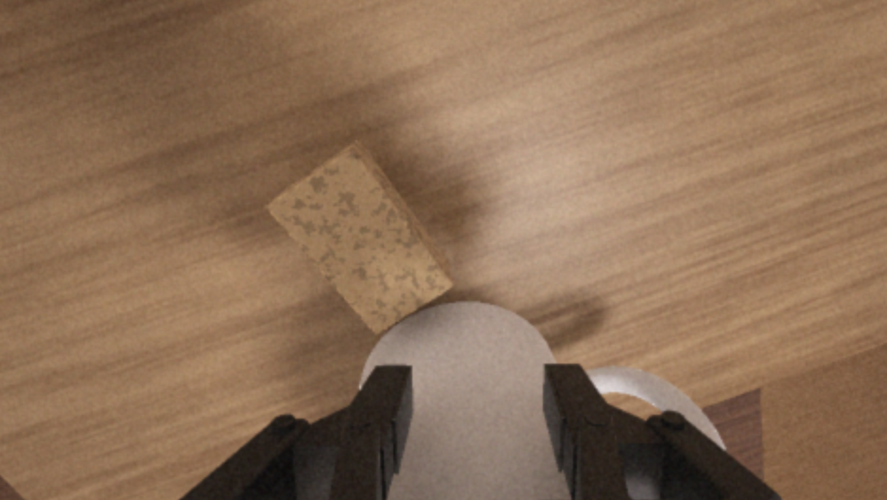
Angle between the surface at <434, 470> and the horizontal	90 deg
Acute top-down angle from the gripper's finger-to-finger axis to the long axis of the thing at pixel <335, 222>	59 deg
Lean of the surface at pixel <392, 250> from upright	90 deg
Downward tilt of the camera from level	69 deg
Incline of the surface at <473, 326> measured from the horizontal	90 deg
